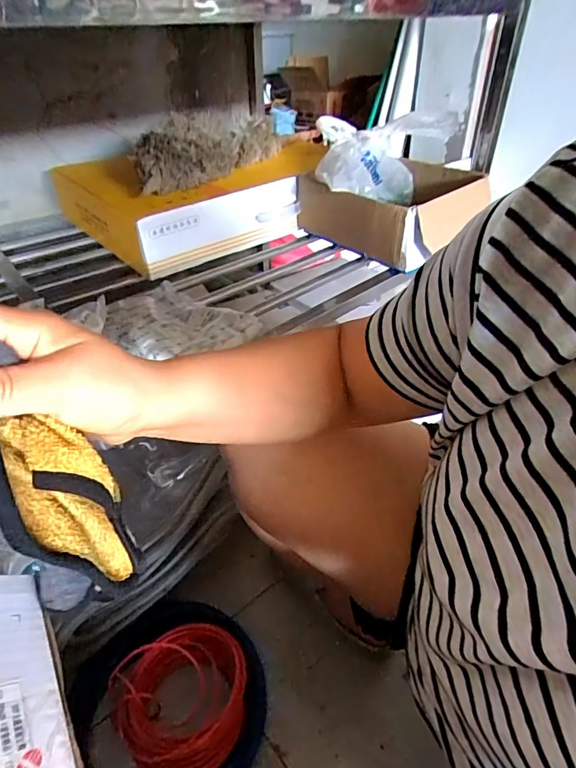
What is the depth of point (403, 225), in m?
0.835
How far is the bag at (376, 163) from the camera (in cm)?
89.7
